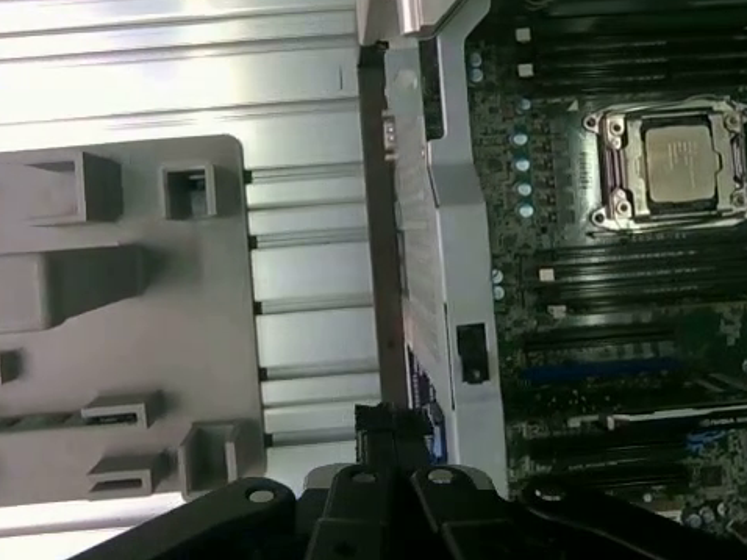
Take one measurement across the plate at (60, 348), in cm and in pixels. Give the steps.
Physical size ≈ 20.4 cm
Opposite edges: (45, 150), (73, 499)
Size in pixels = √((73 − 45)² + (499 − 150)²) = 350 px
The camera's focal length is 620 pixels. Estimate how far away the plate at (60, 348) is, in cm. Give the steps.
Distance from the camera = focal length × physical size / size in pixels = 620 × 20.4 / 350 = 36.1 cm
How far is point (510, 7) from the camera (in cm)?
34.5
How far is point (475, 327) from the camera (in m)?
0.207
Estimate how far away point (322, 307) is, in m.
0.373
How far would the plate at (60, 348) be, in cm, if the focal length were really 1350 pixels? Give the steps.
Distance from the camera = focal length × physical size / size in pixels = 1350 × 20.4 / 350 = 78.7 cm
